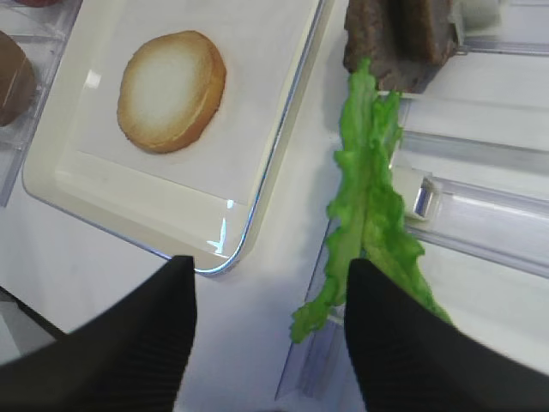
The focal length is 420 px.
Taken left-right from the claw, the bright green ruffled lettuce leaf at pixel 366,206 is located 3.3 centimetres to the right.
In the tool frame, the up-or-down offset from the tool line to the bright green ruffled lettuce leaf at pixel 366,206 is 0.8 centimetres up.
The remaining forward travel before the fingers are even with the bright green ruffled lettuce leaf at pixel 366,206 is 3.5 centimetres.
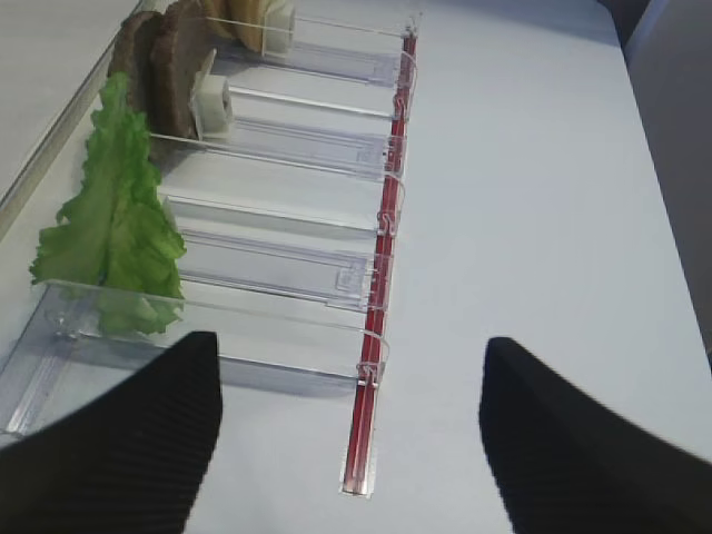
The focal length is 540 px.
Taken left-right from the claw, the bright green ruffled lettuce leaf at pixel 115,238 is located 12.1 centimetres to the left.
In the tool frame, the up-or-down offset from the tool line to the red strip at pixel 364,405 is 11.6 centimetres down.
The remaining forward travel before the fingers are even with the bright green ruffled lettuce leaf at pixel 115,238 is 15.2 centimetres.
